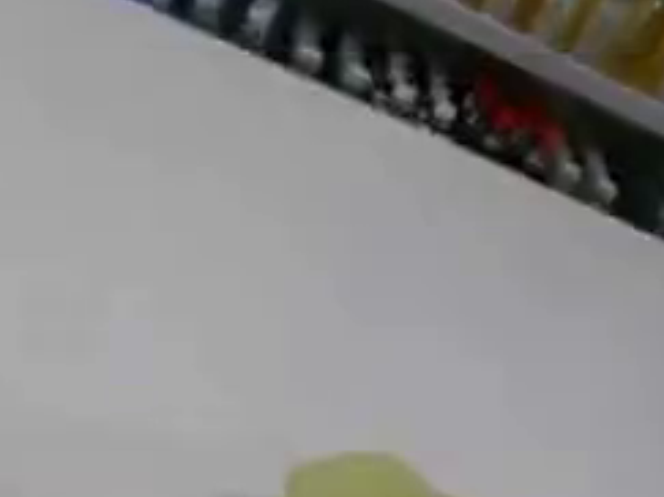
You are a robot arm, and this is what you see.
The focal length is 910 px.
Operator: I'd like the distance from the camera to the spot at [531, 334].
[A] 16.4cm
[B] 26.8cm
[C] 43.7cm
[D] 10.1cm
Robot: [C]
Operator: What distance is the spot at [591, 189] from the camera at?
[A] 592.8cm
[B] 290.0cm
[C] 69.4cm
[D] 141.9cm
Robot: [D]
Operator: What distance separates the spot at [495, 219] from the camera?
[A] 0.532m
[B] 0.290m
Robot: [A]
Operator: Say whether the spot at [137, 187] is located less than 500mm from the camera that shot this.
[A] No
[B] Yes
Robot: [B]
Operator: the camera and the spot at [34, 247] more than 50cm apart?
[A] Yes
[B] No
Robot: [B]
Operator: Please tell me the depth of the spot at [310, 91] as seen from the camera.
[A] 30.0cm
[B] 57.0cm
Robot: [B]
